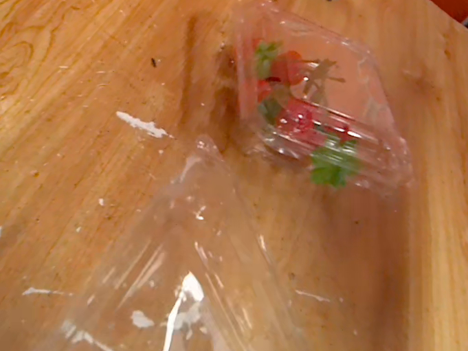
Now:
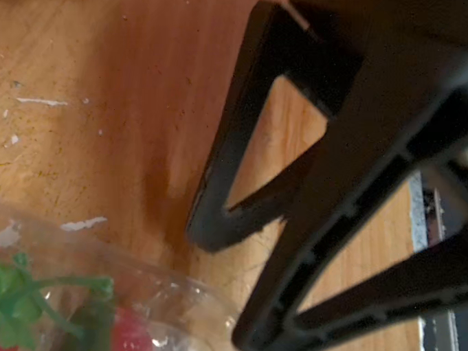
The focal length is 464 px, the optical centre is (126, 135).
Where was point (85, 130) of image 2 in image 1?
[344, 328]
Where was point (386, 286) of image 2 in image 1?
moved
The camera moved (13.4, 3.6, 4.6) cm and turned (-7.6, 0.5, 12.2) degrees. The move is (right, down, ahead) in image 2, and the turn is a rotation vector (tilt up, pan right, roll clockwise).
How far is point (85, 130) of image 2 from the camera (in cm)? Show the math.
Same point in image 1: (344, 328)
Lens distortion: small, but non-square pixels can throw off triangulation
Estimated depth ≈ 18.8 cm
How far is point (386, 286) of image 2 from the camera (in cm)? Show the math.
Same point in image 1: it moved, so can't triangulate
Estimated depth ≈ 11.9 cm
